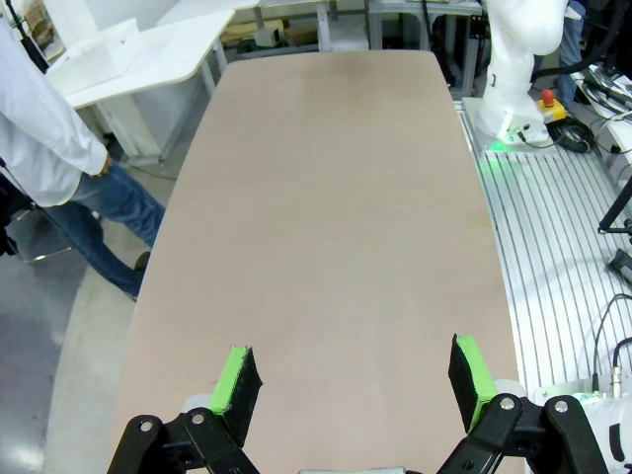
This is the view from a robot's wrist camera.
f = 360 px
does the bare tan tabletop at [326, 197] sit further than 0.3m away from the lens yep
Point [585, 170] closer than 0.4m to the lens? nope
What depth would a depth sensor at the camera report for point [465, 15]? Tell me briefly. Measured from the camera, point [465, 15] is 1.572m away.
